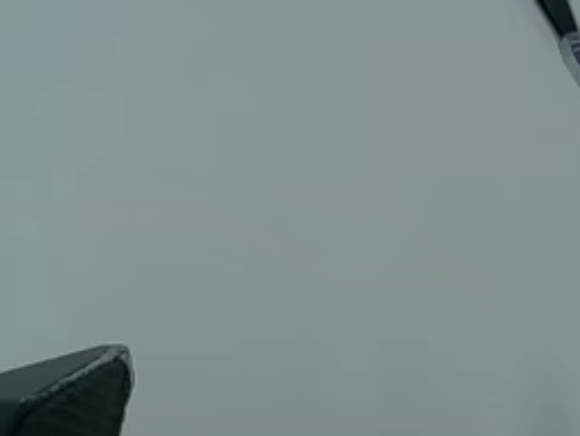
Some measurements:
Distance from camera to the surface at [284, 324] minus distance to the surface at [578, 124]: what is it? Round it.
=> -0.03 m
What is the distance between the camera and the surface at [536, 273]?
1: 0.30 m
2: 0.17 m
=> 2
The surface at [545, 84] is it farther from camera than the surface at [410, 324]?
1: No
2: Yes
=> 2
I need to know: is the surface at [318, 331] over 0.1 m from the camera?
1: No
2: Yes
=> 2
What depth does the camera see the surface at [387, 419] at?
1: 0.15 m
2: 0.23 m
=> 1
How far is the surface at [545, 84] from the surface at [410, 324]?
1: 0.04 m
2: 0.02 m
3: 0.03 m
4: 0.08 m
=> 4
